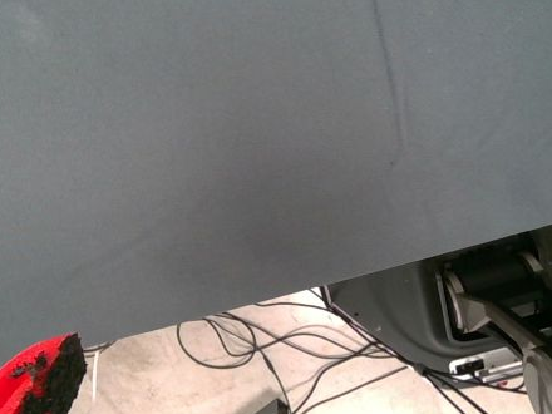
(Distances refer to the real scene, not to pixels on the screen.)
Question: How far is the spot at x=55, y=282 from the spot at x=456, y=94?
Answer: 10.6 inches

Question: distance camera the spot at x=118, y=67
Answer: 10.6 inches

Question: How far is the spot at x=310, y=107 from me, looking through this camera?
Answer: 11.0 inches

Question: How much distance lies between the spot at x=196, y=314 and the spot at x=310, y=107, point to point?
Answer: 6.0 inches

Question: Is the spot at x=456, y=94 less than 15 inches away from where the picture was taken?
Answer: yes

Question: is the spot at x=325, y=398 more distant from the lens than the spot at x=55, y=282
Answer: yes

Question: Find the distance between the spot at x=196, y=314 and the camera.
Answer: 12.7 inches

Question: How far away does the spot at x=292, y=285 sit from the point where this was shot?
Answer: 12.6 inches

